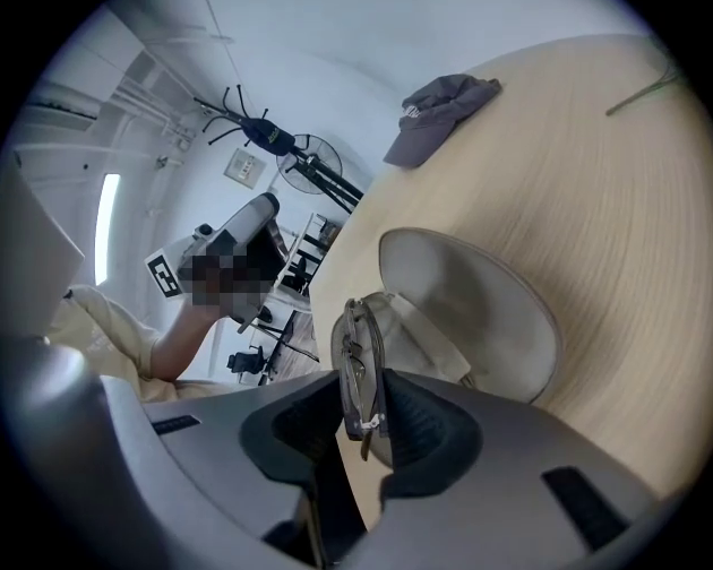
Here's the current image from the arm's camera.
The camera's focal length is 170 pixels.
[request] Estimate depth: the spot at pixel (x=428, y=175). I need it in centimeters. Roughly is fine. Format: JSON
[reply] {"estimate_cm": 25}
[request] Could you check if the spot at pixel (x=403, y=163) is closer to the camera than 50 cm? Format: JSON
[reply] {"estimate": true}
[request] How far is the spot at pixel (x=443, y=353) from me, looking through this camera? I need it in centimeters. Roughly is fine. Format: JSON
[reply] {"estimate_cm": 12}
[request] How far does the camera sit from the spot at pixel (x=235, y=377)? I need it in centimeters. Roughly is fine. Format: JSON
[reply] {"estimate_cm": 333}
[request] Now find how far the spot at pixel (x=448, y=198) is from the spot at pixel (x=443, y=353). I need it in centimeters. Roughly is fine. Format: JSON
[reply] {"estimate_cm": 19}
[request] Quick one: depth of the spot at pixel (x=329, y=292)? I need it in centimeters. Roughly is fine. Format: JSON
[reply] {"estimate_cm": 41}
